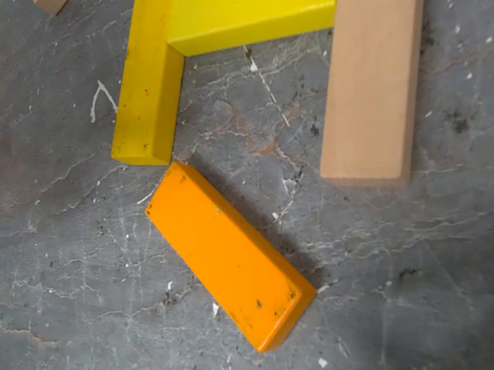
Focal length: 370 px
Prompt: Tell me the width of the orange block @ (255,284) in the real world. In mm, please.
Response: About 31 millimeters

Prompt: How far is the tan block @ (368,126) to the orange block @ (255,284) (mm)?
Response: About 69 millimeters

